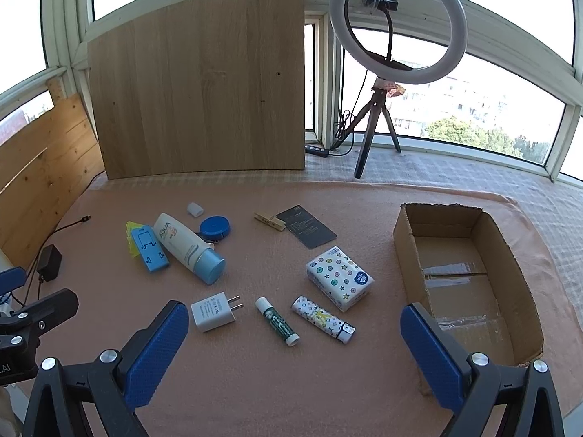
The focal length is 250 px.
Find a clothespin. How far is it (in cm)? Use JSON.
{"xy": [270, 222], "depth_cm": 40.7}
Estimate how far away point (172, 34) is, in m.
0.363
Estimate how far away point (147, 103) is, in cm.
45.2
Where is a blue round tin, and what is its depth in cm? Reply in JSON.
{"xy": [216, 228], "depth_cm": 39.3}
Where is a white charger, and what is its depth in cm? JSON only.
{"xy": [213, 311], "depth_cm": 27.9}
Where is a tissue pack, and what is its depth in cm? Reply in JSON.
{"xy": [339, 278], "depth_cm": 30.3}
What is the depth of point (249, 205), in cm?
45.2
